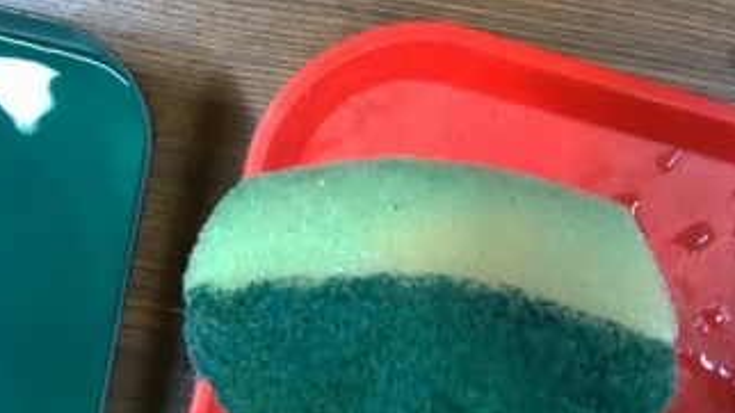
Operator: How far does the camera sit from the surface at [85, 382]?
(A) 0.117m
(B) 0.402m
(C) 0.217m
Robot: (C) 0.217m
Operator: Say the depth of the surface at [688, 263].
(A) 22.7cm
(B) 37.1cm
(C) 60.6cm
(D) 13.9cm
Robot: (A) 22.7cm
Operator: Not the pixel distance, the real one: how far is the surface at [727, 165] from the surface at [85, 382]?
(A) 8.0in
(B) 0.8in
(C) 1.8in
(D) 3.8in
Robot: (A) 8.0in
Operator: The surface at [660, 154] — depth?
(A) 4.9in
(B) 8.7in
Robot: (B) 8.7in
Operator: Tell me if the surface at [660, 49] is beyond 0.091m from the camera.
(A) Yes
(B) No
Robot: (A) Yes
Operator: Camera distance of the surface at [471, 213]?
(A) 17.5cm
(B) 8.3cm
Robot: (B) 8.3cm
